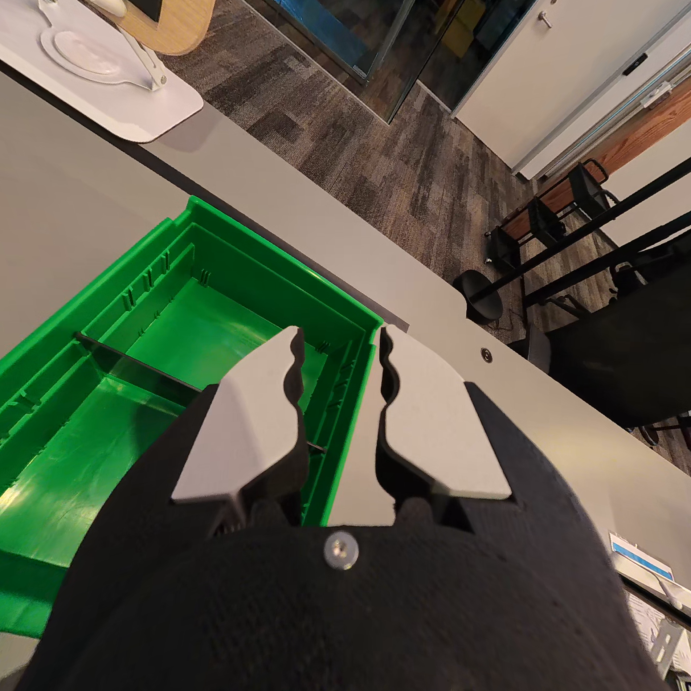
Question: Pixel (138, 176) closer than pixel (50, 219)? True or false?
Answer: false

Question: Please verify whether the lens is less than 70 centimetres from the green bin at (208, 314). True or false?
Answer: true

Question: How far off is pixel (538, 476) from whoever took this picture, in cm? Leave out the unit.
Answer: 6.6

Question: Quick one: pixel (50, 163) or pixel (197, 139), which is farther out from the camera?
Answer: pixel (197, 139)

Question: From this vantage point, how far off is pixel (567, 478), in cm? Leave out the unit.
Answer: 57.9

